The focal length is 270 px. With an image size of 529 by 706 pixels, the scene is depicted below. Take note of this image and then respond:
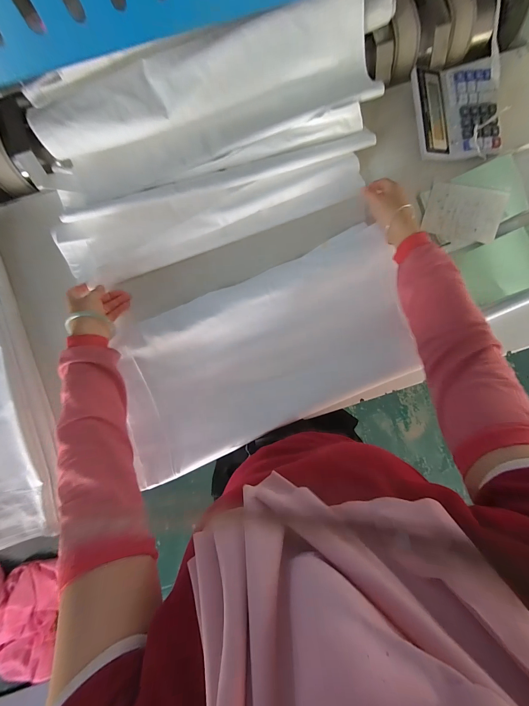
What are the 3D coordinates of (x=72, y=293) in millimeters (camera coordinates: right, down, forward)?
(-337, -105, 465)

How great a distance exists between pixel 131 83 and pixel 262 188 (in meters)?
0.25

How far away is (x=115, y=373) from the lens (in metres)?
0.40

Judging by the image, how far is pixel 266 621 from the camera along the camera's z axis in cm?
15.0

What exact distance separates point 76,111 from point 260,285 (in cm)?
38.2

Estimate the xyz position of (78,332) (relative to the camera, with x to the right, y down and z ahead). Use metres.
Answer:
(-0.278, -0.031, 0.395)

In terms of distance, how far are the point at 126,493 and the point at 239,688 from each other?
0.23 metres

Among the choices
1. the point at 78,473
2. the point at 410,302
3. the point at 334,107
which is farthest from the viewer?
the point at 334,107

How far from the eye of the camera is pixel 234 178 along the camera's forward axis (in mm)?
472

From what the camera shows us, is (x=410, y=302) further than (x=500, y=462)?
Yes

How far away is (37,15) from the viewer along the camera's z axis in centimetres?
30.5

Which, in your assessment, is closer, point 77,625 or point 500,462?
point 77,625

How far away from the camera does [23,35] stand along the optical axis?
1.025 ft

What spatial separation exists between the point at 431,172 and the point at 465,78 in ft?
0.59

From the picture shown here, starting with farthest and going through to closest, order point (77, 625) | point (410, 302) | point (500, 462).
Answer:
point (410, 302), point (500, 462), point (77, 625)

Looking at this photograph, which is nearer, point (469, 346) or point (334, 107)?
point (469, 346)

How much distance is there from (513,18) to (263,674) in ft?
3.30

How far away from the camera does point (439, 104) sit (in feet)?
1.58

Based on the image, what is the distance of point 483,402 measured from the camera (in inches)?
11.22

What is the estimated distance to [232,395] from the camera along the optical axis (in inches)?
19.02

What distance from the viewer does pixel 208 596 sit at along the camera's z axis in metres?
0.18

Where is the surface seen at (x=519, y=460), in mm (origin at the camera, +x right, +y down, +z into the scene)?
(227, 95, 236)

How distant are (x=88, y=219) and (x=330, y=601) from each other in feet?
1.87
